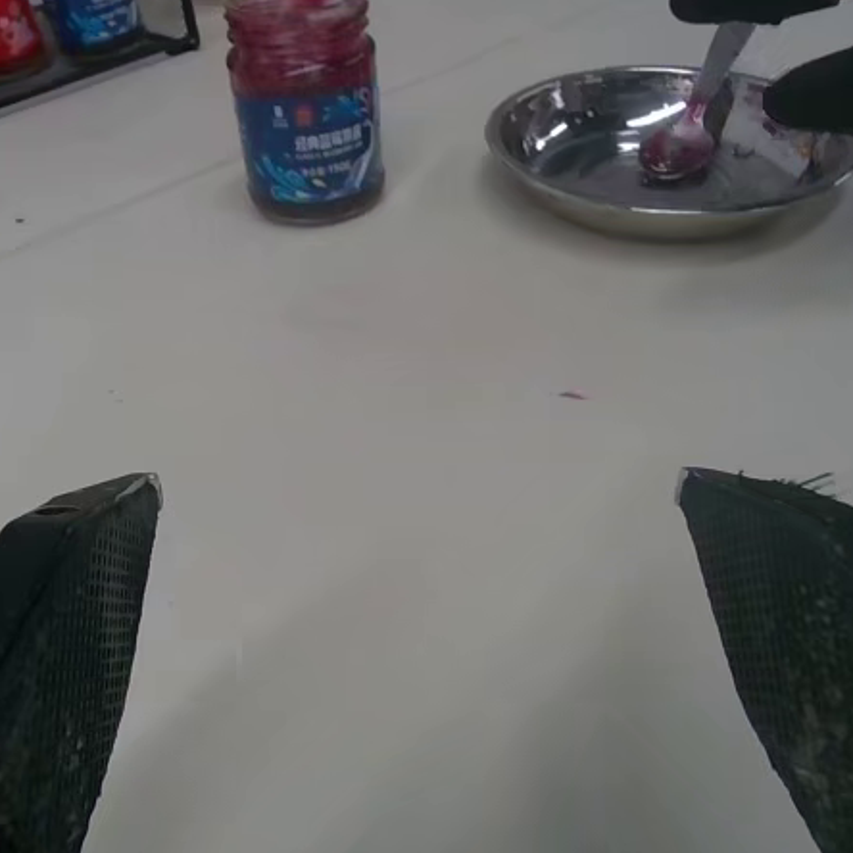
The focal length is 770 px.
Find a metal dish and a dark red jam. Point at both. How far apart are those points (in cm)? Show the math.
Metal dish: pixel (565, 135), depth ≈ 34.8 cm
Dark red jam: pixel (302, 60), depth ≈ 27.6 cm
Gap across the image ≈ 11.6 cm
Depth gap = 34.8 - 27.6 = 7.2 cm
Total distance = √(gap across the image² + depth gap²) = √(11.6² + 7.2²) = 13.7 cm
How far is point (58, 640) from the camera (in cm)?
6.9
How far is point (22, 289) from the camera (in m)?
0.301
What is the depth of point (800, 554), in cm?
7.6
